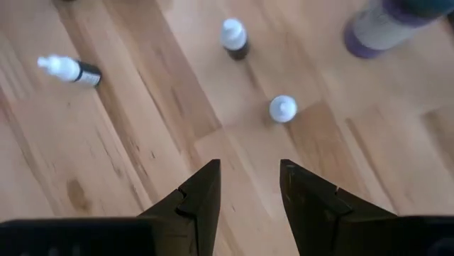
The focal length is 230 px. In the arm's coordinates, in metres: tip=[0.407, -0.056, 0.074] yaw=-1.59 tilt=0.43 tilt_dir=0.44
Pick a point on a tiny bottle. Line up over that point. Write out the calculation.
Tiny bottle: at (234, 35)
Spot straight below the gripper: (263, 155)
Error right in the image ≈ -0.016 m
Error up in the image ≈ 0.079 m
Image right, in the arm's axes = (cos(yaw), sin(yaw)) = (cos(-1.59), sin(-1.59)) = (-0.019, -1.000)
Image up, in the arm's axes = (-sin(yaw), cos(yaw)) = (1.000, -0.019)
Move = error right × image right + error up × image up = -0.016 × (-0.019, -1.000) + 0.079 × (1.000, -0.019) = (0.079, 0.014) m
Goal = tip + move = (0.407, -0.056) + (0.079, 0.014) = (0.486, -0.042) m
Length of the move = √(0.079² + 0.014²) = 0.080 m
Lined up to begin with (within 0.02 m)? 0.080 ≥ 0.02, so no
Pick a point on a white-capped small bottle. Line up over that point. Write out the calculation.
White-capped small bottle: at (69, 70)
Spot straight below the gripper: (263, 155)
Error right in the image ≈ -0.144 m
Error up in the image ≈ 0.065 m
Image right, in the arm's axes = (cos(yaw), sin(yaw)) = (cos(-1.59), sin(-1.59)) = (-0.019, -1.000)
Image up, in the arm's axes = (-sin(yaw), cos(yaw)) = (1.000, -0.019)
Move = error right × image right + error up × image up = -0.144 × (-0.019, -1.000) + 0.065 × (1.000, -0.019) = (0.068, 0.143) m
Goal = tip + move = (0.407, -0.056) + (0.068, 0.143) = (0.475, 0.087) m
Length of the move = √(0.068² + 0.143²) = 0.158 m
Lined up to begin with (within 0.02 m)? 0.158 ≥ 0.02, so no
